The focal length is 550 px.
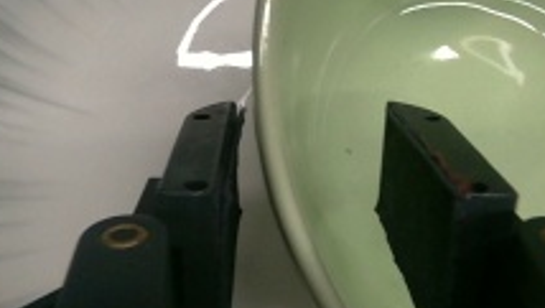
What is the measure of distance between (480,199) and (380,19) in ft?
0.247

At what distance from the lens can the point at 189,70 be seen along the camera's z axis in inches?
5.29

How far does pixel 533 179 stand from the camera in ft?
0.465

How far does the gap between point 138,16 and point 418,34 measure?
0.069 meters

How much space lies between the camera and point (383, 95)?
0.446ft

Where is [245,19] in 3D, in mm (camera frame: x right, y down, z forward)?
(-7, -34, 139)

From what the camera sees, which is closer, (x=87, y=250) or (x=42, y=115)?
(x=87, y=250)

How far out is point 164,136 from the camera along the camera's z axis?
13.1 centimetres

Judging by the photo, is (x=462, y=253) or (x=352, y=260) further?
(x=352, y=260)

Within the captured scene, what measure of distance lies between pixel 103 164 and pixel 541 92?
0.111 meters

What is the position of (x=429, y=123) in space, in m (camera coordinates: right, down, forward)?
(0.024, -0.005, 0.086)

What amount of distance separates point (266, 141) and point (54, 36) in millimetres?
74

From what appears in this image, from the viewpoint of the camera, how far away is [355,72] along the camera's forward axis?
0.439 feet

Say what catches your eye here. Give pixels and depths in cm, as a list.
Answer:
- plate (62, 47): 12.3 cm

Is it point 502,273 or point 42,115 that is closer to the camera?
point 502,273

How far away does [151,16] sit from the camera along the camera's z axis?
0.434 feet

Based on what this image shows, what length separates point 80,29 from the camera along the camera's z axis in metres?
0.125

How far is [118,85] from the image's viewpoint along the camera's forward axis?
129mm
